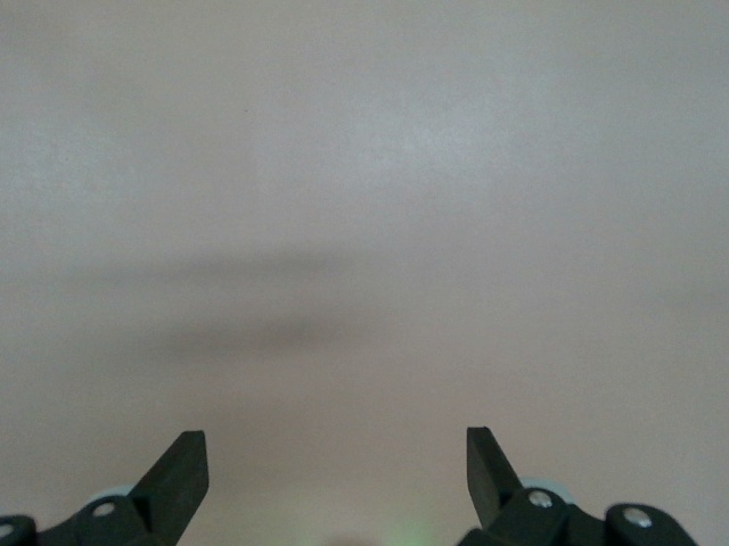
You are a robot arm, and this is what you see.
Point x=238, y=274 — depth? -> 60 centimeters
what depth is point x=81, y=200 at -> 57 centimeters
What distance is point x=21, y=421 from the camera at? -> 63 centimeters
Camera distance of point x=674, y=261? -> 61 centimeters
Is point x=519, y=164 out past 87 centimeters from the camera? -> no
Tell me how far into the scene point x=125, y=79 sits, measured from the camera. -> 55 centimeters
